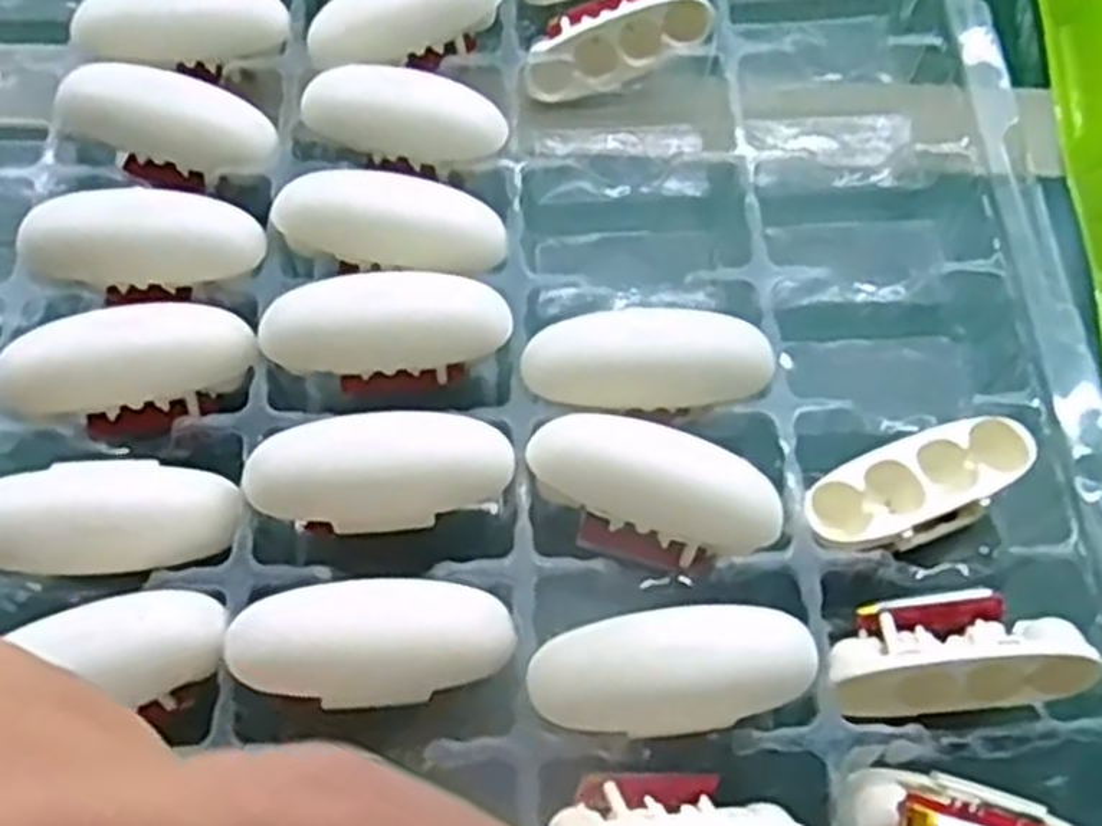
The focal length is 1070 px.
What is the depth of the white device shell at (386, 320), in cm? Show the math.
Edges: (261, 316), (512, 331)
Actual size ≈ 6.9 cm
Size in pixels = sqrt((512 - 261)^2 + (331 - 316)^2) = 251 px
Distance = focal length * actual size / size in pixels = 1070 * 6.9 / 251 = 29.4 cm
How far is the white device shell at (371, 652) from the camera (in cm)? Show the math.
Edges: (223, 654), (515, 634)
Actual size ≈ 7.0 cm
Size in pixels = sqrt((515 - 223)^2 + (654 - 634)^2) = 293 px
Distance = focal length * actual size / size in pixels = 1070 * 7.0 / 293 = 25.6 cm
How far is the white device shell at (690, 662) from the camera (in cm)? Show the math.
Edges: (527, 689), (818, 653)
Actual size ≈ 6.9 cm
Size in pixels = sqrt((818 - 527)^2 + (689 - 653)^2) = 293 px
Distance = focal length * actual size / size in pixels = 1070 * 6.9 / 293 = 25.2 cm
